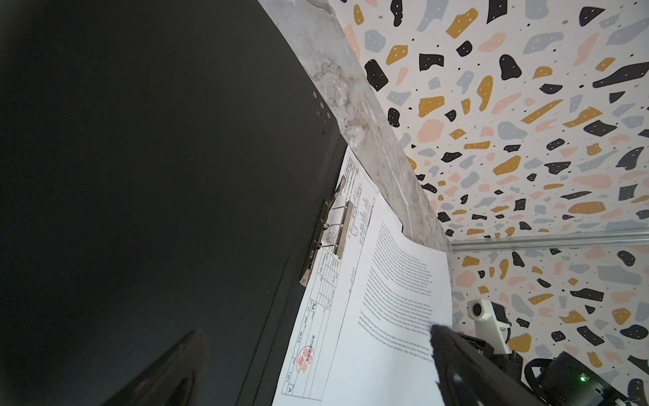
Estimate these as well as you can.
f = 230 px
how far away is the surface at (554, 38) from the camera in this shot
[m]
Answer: I'd say 0.342 metres.
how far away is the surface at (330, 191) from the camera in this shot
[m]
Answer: I'd say 0.286 metres.
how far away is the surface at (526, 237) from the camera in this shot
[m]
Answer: I'd say 0.720 metres.
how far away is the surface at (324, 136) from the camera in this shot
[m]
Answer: I'd say 0.285 metres.
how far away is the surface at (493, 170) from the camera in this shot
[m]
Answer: I'd say 0.560 metres.
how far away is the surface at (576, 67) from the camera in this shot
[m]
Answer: I'd say 0.363 metres.
